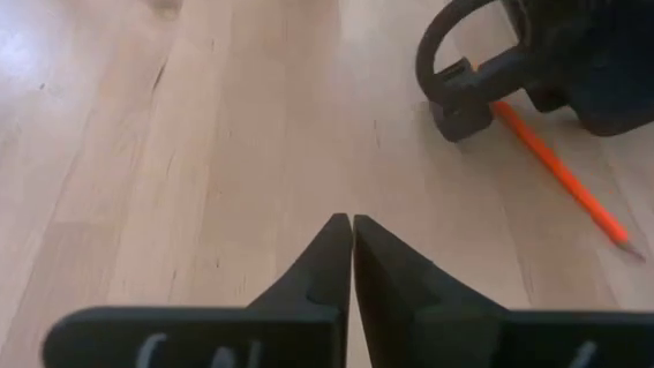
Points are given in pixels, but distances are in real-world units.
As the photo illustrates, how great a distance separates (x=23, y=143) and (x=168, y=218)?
5.04 inches

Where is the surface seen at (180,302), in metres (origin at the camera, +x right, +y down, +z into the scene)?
(-0.080, 0.065, 0.203)

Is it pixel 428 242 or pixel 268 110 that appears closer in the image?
pixel 428 242

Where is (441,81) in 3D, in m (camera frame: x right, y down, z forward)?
(0.075, -0.068, 0.249)

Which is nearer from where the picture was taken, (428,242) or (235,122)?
(428,242)

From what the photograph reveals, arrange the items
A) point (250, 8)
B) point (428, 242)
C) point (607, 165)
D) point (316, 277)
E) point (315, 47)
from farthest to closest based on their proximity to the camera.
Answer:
point (250, 8)
point (315, 47)
point (607, 165)
point (428, 242)
point (316, 277)

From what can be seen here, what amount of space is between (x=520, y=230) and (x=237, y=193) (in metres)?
0.176

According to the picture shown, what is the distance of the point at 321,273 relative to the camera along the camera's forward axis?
0.071m

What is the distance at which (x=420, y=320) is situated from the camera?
0.194 ft

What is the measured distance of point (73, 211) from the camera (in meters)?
0.228

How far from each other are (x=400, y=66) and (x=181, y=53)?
0.178m

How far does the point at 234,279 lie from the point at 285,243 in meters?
0.035

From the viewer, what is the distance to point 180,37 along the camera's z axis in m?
0.311

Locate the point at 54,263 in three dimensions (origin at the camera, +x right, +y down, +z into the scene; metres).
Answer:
(-0.158, 0.046, 0.211)

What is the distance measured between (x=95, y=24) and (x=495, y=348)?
38.8cm

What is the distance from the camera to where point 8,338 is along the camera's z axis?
0.191m

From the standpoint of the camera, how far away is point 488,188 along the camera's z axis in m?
0.245

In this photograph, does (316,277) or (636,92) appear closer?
(316,277)

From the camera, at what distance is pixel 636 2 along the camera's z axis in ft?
0.548

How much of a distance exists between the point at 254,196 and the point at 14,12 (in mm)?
300

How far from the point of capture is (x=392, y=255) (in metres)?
0.081

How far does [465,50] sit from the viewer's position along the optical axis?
12.21 inches

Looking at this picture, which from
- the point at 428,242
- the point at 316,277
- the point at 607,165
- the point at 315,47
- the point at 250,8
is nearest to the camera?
the point at 316,277
